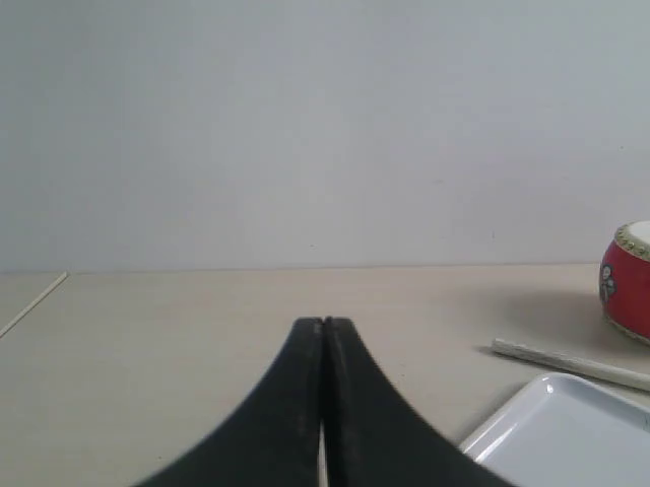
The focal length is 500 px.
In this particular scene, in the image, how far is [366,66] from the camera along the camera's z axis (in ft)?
2.024

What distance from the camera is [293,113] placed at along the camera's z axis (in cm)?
63.8

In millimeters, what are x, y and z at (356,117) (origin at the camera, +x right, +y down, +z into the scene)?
(43, -133, 640)

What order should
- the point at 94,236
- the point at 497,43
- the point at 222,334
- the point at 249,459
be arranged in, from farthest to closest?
the point at 94,236
the point at 497,43
the point at 222,334
the point at 249,459

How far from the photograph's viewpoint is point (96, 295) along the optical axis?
66.1 cm

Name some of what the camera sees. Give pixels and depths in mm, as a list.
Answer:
- glossy red barrel drum (628, 284): 513 mm
- pale beige tabletop (183, 325): 584 mm
- thin pale wooden drumstick (569, 362): 493 mm
- flat white plastic tray (569, 431): 407 mm
- grey wall (305, 122): 643 mm

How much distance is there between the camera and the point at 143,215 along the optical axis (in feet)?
2.270

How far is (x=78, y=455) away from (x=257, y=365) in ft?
0.554

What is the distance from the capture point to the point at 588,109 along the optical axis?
63.6 cm

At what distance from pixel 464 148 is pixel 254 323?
349 millimetres

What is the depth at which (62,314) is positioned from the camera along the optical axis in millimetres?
619

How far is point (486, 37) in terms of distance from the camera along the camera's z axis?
60.4cm

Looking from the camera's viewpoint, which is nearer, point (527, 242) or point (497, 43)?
point (497, 43)

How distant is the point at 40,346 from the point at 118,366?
4.33 inches

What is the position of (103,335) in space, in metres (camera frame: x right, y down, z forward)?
(-0.248, 0.129, 0.568)

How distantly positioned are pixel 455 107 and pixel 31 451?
569mm

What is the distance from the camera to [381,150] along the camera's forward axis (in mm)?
657

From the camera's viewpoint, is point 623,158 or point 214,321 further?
point 623,158
